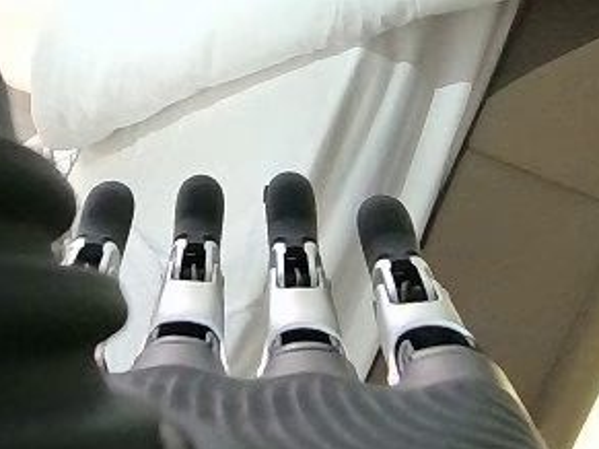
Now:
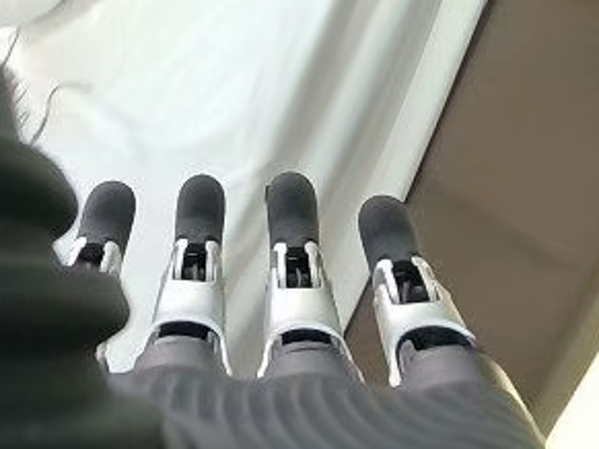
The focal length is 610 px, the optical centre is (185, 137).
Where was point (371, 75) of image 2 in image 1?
[346, 227]
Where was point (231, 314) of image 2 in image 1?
hidden
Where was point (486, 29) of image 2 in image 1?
[445, 195]
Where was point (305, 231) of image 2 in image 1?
on the gripper
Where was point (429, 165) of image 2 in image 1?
hidden
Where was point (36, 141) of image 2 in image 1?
hidden
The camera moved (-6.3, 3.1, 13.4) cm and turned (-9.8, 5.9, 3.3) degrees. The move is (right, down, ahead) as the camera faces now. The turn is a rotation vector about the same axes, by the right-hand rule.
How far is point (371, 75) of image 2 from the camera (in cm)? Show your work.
In image 1: (346, 227)
Lens distortion: small
Corrected for the turn = (346, 227) rotated by (9.8, -5.9, -3.3) degrees = (281, 114)
Disparity in x = 281 − 371 = -90 px
Pixels from centre = 281 − 185 = 96 px
Depth = (focal length × move right − pixels from centre × move ahead) ÷ disparity = (610 × (-6.3) − 96 × 13.4) ÷ (-90) = (-3843 − 1286.4) ÷ (-90) = -5129.4 ÷ (-90) = 57.0 cm
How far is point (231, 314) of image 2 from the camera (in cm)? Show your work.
In image 1: hidden, so can't triangulate
Estimated depth ≈ 62.8 cm
